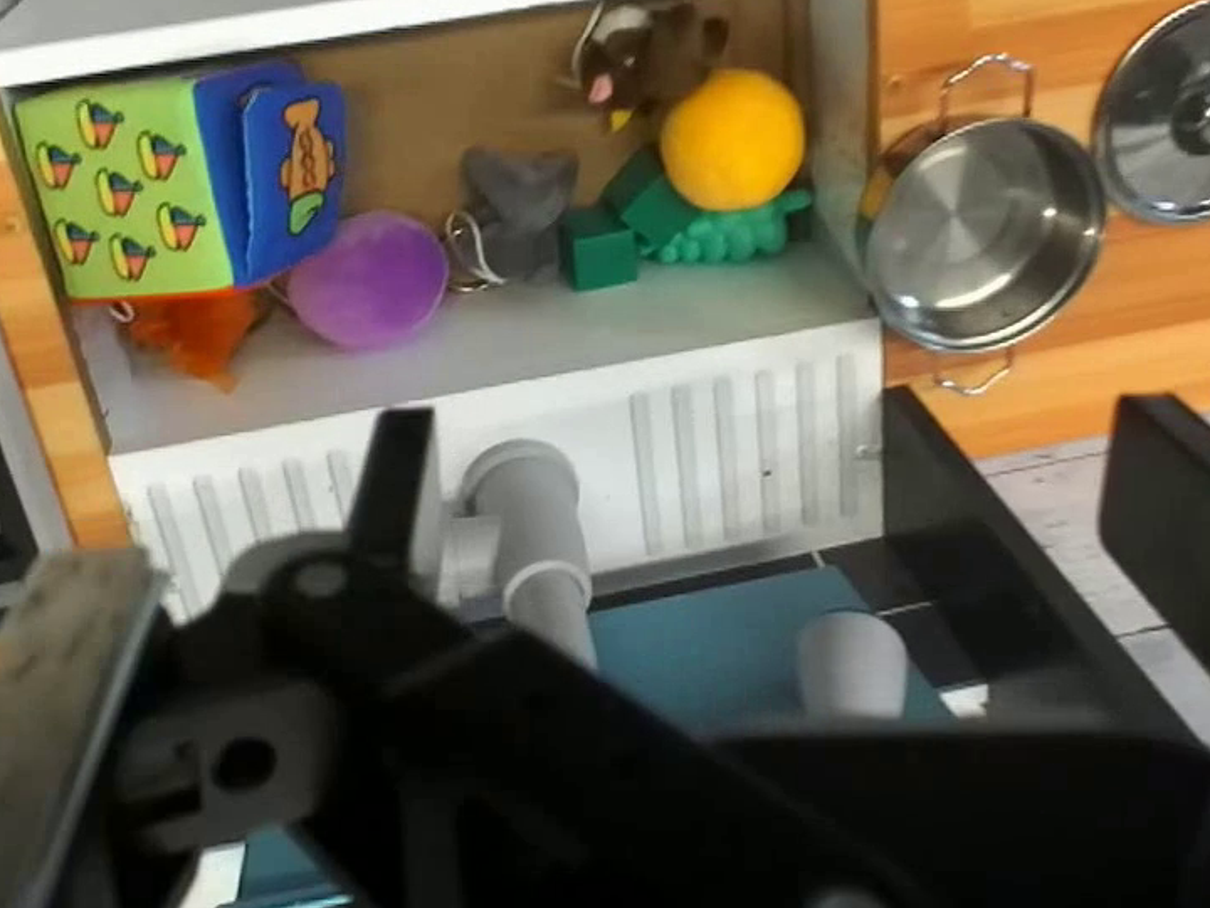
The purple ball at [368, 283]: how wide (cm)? approximately 6.8 cm
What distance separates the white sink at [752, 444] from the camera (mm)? approximately 533 mm
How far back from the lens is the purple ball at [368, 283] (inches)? approximately 20.9 in
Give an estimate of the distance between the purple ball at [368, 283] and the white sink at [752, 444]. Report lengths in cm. approximately 17.9 cm
